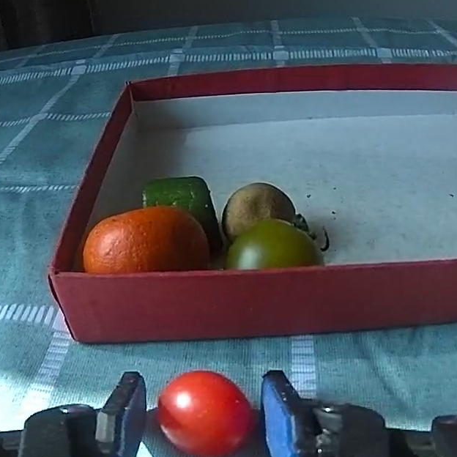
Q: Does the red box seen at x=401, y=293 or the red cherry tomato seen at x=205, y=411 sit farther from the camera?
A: red box
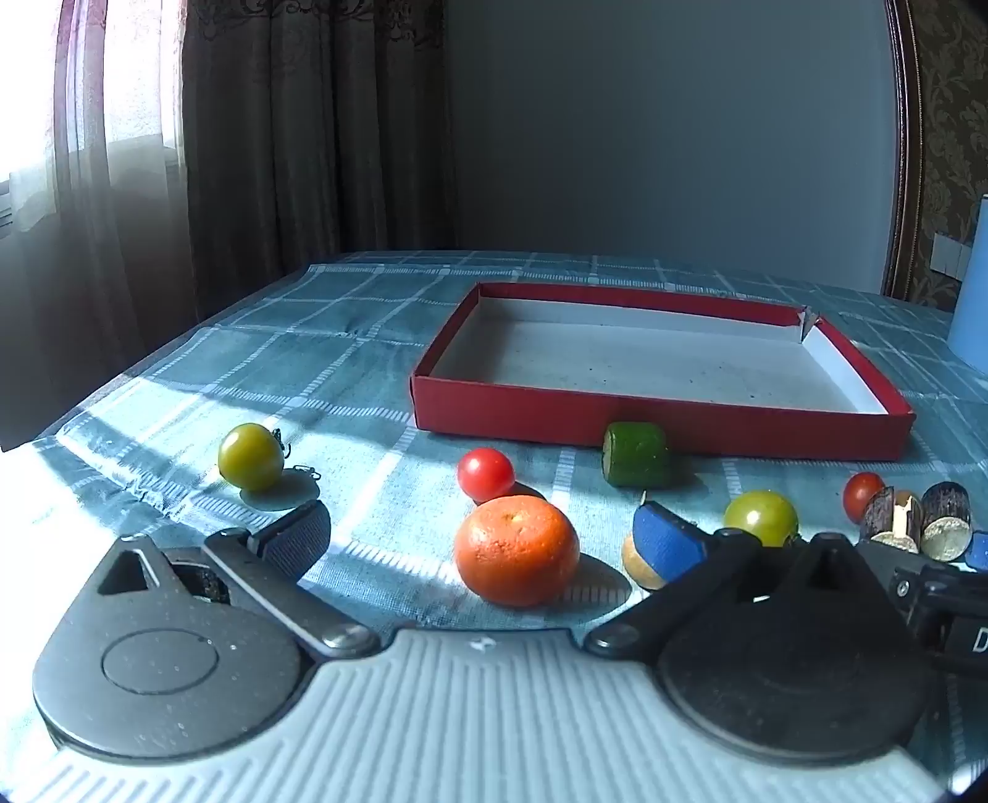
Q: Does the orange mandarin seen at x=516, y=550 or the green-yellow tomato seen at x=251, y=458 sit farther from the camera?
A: green-yellow tomato
